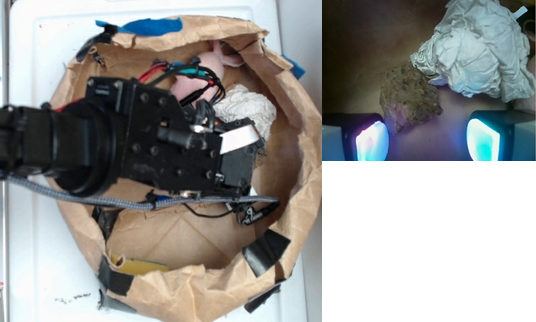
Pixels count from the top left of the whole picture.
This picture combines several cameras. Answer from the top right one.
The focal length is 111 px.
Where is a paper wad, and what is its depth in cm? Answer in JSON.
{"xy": [479, 53], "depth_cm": 4.0}
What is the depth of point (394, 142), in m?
0.065
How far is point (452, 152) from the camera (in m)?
0.064
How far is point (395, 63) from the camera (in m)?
0.076
